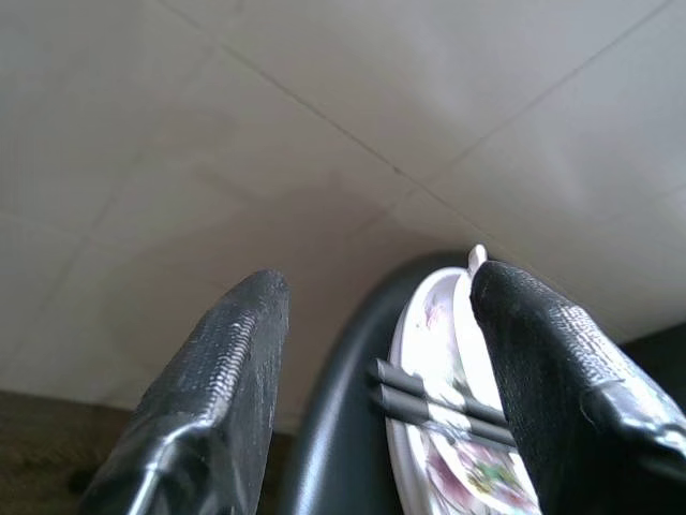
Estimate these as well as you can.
Distance, the point at column 650, row 49 to the point at column 601, row 371? Measure in metres. Tell me briefly.
Answer: About 0.300 m.
How far into the scene is the point at column 414, row 114, counting from the camera? Measure in metres. Tell me briefly.
Answer: Close to 0.301 m.
What distance is the point at column 422, row 144 from the camera at? Measure in metres. Answer in a sentence.
Answer: I'd estimate 0.322 m.
Next: the point at column 528, row 189 or the point at column 370, row 129, which is closer to the camera? Answer in a sentence.
Answer: The point at column 370, row 129 sits closer.
Guess how far the point at column 650, row 49 is from the lens. Measure in metres. Tell me briefly.
Answer: Somewhere near 0.273 m.
Tell me how far it is between the point at column 665, row 72 and the point at column 528, row 189. Measure in metres. Answer in a sentence.
Answer: It comes to 0.116 m.
